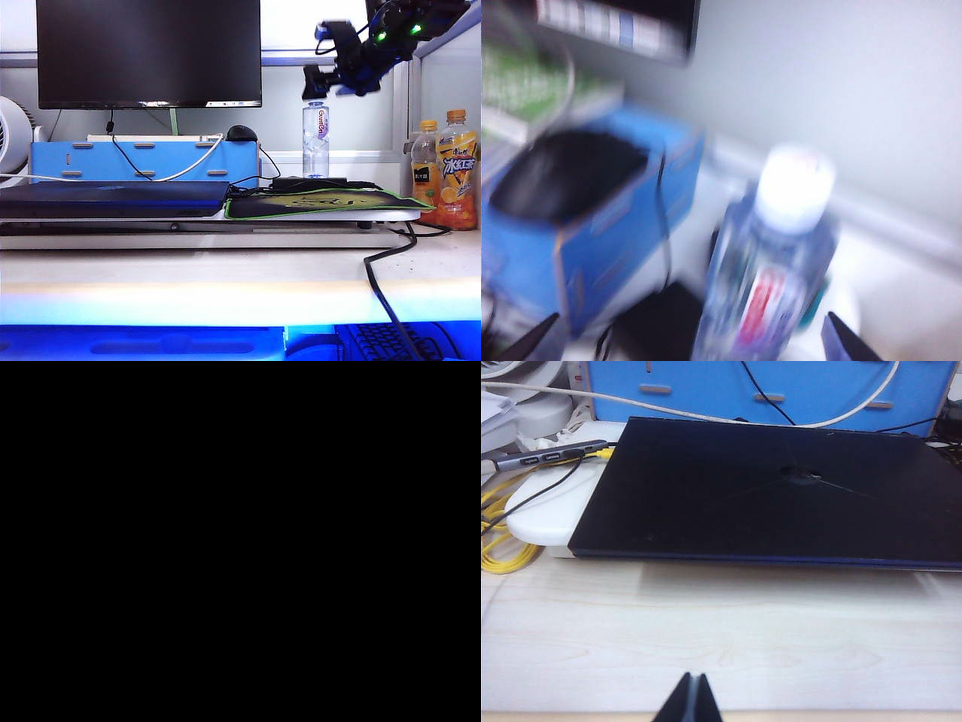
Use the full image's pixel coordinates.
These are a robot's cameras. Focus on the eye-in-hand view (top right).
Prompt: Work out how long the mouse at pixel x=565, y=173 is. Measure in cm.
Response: approx. 10.0 centimetres

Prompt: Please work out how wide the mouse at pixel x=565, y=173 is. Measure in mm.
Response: approx. 71 millimetres

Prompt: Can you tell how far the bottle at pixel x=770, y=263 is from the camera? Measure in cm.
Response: approx. 15.6 centimetres

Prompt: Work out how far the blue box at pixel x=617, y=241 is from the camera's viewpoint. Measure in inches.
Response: approx. 11.4 inches

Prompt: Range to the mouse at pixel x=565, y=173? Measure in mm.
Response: approx. 244 millimetres

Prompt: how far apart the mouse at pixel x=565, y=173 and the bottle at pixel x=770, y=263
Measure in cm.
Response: approx. 16.7 centimetres

